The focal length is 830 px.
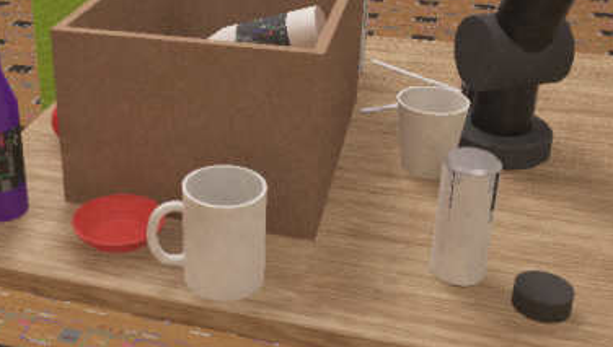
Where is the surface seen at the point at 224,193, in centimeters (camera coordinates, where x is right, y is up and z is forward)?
(-8.6, -2.1, 86.9)

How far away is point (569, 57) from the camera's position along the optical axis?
3.497 ft

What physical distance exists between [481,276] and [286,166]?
22.1 cm

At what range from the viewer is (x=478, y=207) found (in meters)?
0.84

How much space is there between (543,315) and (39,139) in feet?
2.18

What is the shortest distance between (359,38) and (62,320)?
1.31 m

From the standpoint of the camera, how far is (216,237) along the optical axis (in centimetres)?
80.1

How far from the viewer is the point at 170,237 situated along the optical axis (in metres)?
0.93

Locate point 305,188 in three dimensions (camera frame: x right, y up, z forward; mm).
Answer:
(-3, -15, 909)

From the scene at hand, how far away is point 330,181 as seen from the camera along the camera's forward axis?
3.391 feet

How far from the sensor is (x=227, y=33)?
45.44 inches

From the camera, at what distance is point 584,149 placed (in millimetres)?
1169

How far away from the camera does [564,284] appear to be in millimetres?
865
